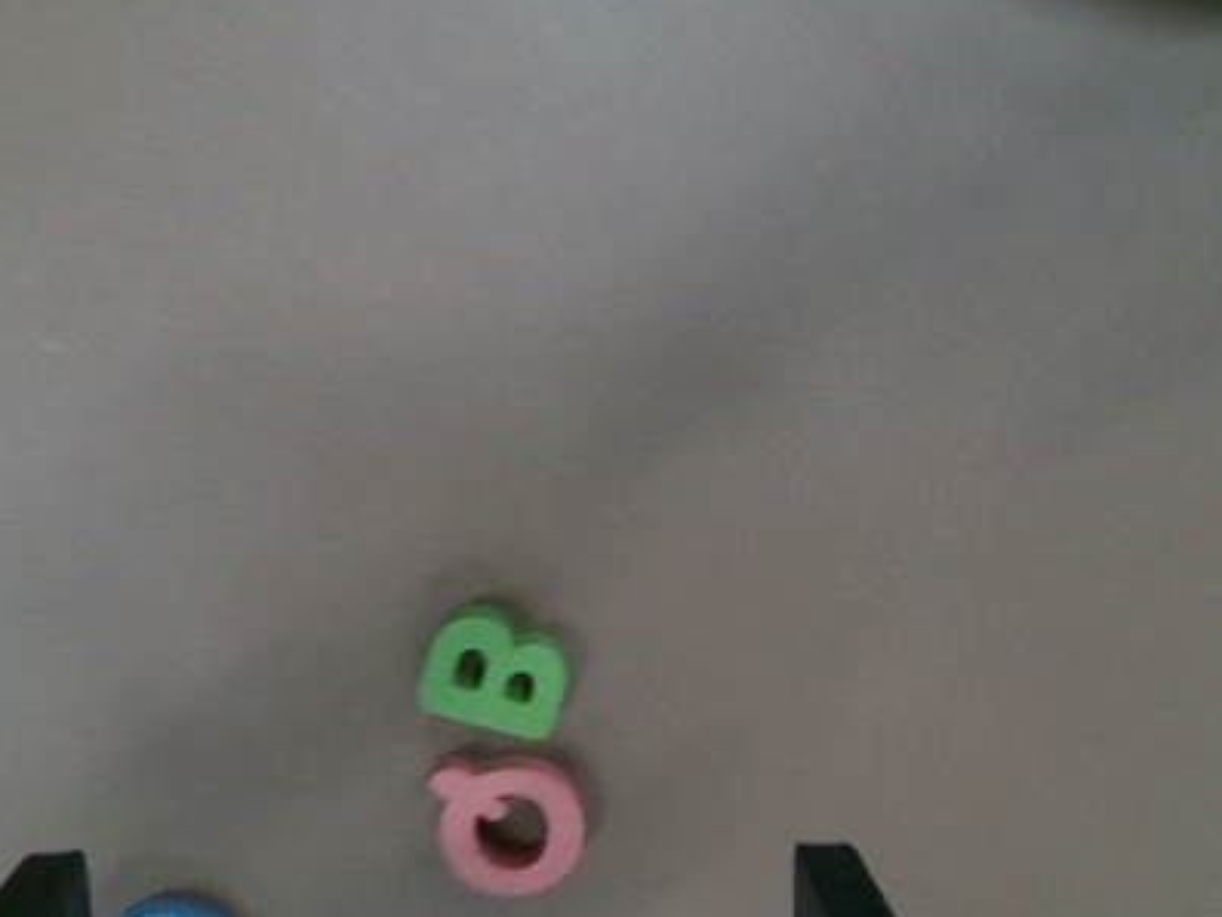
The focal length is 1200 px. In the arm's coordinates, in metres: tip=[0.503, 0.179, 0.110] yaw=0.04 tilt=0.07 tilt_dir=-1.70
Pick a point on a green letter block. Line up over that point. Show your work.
Green letter block: pixel (490, 675)
Spot straight below the gripper: (473, 621)
Error right in the image ~ 0.004 m
Error up in the image ~ -0.012 m
Image right, in the arm's axes = (cos(yaw), sin(yaw)) = (cos(0.04), sin(0.04)) = (0.999, 0.040)
Image up, in the arm's axes = (-sin(yaw), cos(yaw)) = (-0.040, 0.999)
Move = error right * image right + error up * image up = 0.004 * (0.999, 0.040) + (-0.012) * (-0.040, 0.999) = (0.004, -0.012) m
New position = tip + move = (0.503, 0.179) + (0.004, -0.012) = (0.507, 0.167) m
Distance to move = sqrt(0.004**2 + (-0.012)**2) = 0.013 m
Lined up before the move (within 0.02 m)? 0.013 < 0.02, so yes
